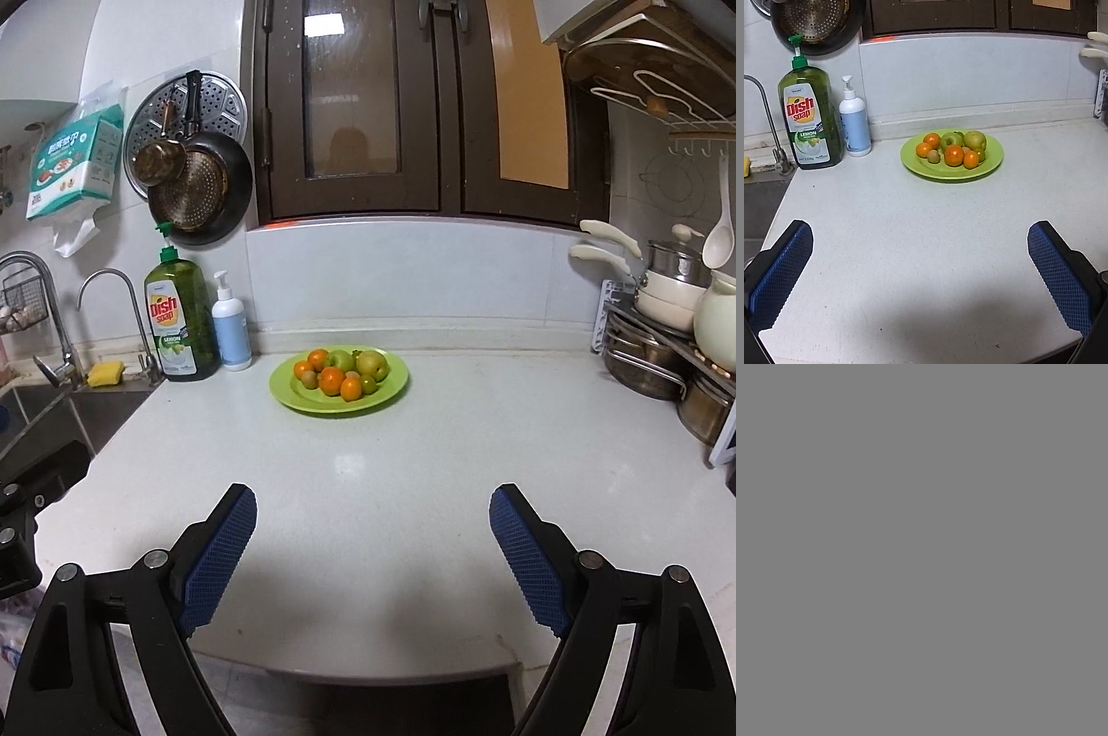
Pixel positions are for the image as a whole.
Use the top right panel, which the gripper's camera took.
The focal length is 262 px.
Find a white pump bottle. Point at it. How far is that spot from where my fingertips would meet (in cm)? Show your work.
Where the fingertips would meet: pixel (919, 216), depth ≈ 13.1 cm
White pump bottle: pixel (853, 123), depth ≈ 55.9 cm
Forward = object depth − fingertip depth = 55.9 − 13.1 = 42.8 cm
Right of the fingertips ≈ -14.6 cm
Down from the fingertips ≈ -8.9 cm
Distance = √(forward² + right² + down²) = √(42.8² + (-14.6)² + (-8.9)²) = 46.1 cm
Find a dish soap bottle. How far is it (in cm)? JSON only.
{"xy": [807, 119], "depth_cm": 50.3}
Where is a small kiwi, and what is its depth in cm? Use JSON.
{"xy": [933, 156], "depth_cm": 53.0}
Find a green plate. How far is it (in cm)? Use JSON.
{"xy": [952, 171], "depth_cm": 51.1}
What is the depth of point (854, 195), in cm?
46.9
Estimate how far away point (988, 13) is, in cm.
63.5
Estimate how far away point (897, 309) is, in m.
0.261
